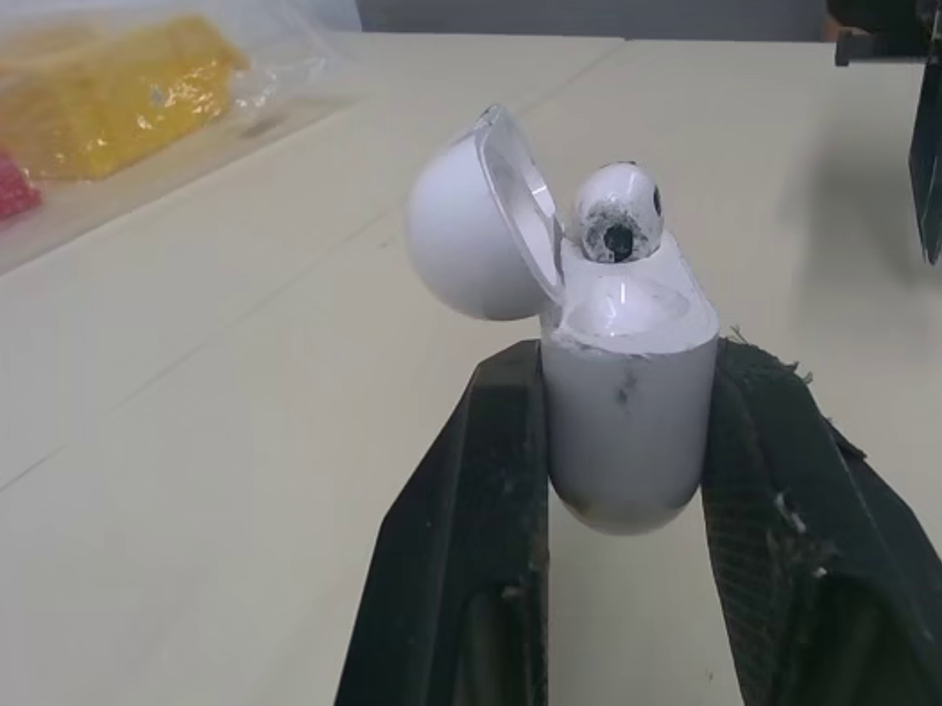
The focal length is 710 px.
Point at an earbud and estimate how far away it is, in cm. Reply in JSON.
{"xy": [620, 223], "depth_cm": 7.8}
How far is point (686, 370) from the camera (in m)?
0.074
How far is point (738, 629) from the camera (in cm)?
7.2
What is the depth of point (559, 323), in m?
0.076
